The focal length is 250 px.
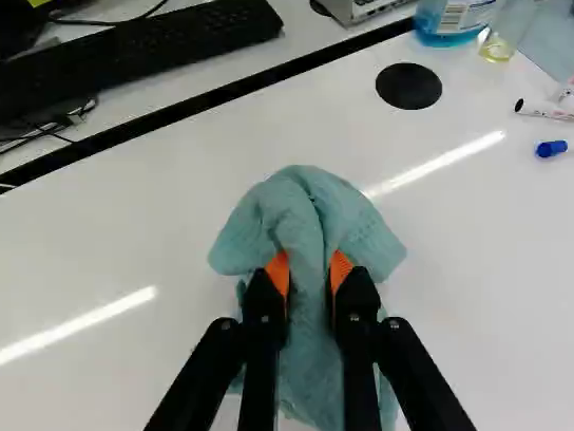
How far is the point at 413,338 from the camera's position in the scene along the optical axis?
0.111m

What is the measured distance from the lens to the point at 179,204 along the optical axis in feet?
0.981

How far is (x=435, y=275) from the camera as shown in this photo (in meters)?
0.237

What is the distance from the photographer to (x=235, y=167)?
31.2cm

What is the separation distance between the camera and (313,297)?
125mm

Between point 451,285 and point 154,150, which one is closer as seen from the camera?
point 451,285

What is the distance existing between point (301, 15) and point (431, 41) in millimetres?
211

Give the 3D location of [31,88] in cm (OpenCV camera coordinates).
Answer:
(-35.0, -17.5, 36.2)

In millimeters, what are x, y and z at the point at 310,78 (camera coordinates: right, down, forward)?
(35, -196, 360)

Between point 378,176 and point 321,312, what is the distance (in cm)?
20.7

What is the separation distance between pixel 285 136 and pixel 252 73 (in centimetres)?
12.4

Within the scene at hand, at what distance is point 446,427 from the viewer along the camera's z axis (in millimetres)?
77

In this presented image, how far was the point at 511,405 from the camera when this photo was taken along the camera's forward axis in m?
0.189

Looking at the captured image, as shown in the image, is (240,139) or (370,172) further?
(240,139)

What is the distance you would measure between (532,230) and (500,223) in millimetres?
32

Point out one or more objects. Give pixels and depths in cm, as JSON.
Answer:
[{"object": "towel", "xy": [313, 202], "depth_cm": 14.6}, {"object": "table", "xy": [488, 272], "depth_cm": 23.2}]

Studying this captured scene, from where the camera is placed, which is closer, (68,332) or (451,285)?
(451,285)

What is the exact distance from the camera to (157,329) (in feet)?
0.810
